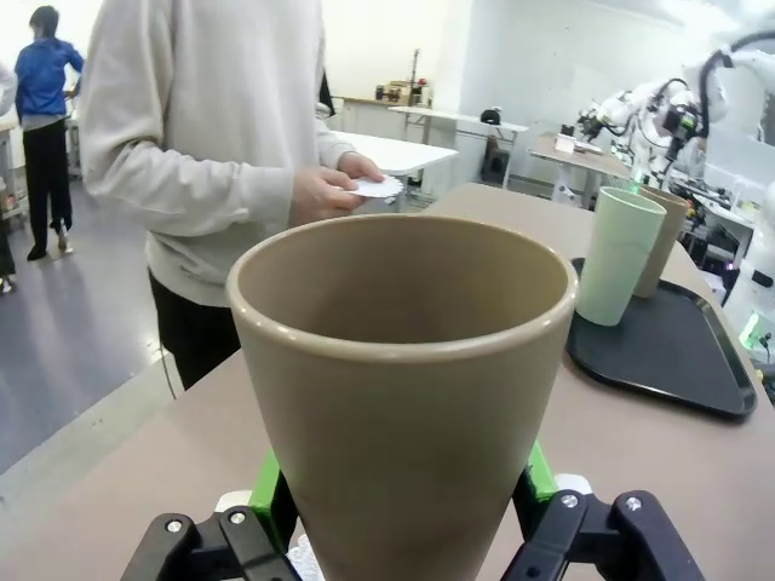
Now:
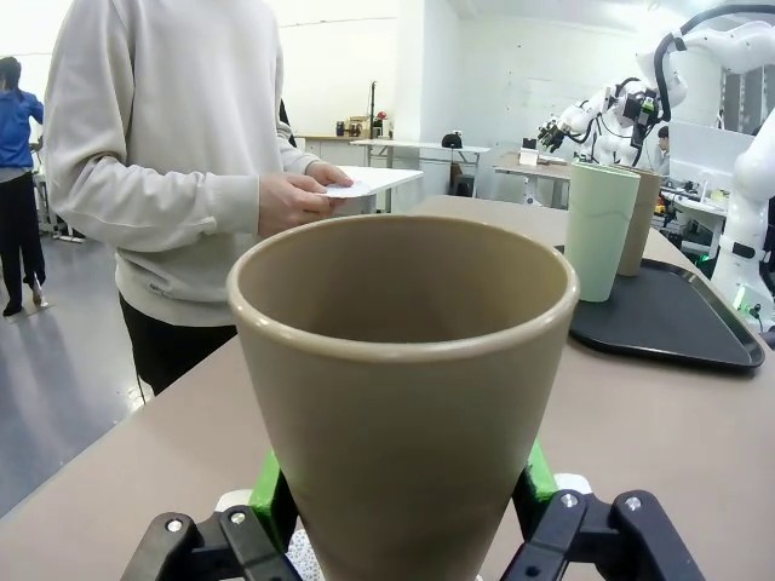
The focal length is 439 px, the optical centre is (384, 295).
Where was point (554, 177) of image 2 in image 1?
[587, 167]
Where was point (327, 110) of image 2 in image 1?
[368, 72]
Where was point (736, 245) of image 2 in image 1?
[756, 272]
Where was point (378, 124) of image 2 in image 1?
[418, 91]
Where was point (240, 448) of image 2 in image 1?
[260, 449]
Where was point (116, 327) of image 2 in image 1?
[140, 278]
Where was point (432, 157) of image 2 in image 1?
[469, 131]
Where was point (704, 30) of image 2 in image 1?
[753, 52]
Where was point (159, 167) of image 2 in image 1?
[195, 153]
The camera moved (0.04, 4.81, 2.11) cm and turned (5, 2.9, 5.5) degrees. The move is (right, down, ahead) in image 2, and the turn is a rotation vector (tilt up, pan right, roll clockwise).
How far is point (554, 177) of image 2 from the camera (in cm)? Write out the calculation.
Match in image 1: (587, 167)
Lens distortion: too large to triangulate
Estimated depth: about 202.6 cm
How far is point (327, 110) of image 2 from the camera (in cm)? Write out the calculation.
Match in image 1: (368, 72)
Lens distortion: too large to triangulate
Estimated depth: about 539.9 cm
